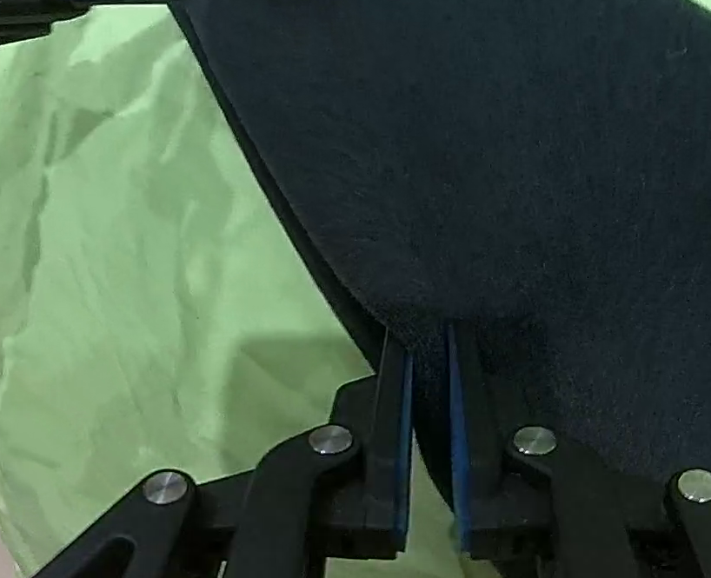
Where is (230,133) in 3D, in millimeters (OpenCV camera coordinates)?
(-45, -53, 179)

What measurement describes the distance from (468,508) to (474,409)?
21mm

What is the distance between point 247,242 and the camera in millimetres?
164

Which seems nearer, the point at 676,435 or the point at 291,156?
the point at 676,435

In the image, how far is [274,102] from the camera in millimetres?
157

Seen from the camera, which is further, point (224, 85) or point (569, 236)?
point (224, 85)

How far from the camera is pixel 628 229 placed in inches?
4.60

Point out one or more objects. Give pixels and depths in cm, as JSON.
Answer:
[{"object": "pants", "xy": [561, 111], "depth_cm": 12.5}]

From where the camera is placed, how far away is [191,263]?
17.1cm

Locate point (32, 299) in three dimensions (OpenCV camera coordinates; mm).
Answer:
(-141, 10, 203)

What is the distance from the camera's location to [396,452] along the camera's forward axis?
7.9 centimetres

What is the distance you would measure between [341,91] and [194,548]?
0.126m

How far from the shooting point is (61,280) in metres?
0.199

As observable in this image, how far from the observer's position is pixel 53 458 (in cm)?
18.3

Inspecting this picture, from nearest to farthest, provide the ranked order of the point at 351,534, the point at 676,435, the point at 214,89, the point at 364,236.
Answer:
1. the point at 351,534
2. the point at 676,435
3. the point at 364,236
4. the point at 214,89

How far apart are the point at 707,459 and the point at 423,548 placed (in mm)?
74

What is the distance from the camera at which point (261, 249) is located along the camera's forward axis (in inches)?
6.37

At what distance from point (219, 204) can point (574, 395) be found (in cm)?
12.3
